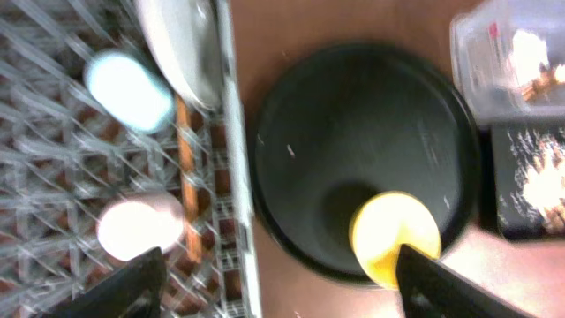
What depth would a depth sensor at the camera report for the spot at pixel (94, 21)? Round it. Spell it out. Answer: thirty-five centimetres
What depth would a depth sensor at the camera report for the spot at pixel (296, 176)? Round it. Spell it out. Answer: forty-one centimetres
From this vantage point, how far off is the spot at pixel (44, 28)? Round it. Spell it out. Answer: thirty-five centimetres
